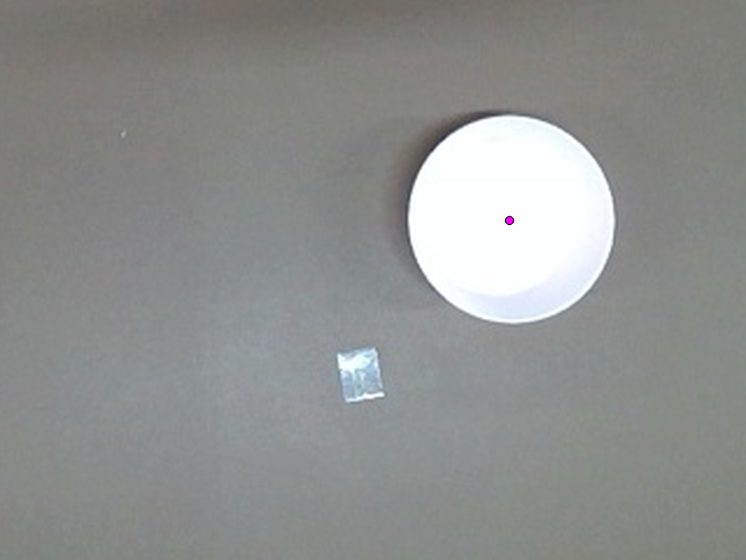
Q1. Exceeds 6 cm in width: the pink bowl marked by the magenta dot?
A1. Yes

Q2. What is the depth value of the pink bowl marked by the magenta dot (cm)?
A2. 56.1 cm

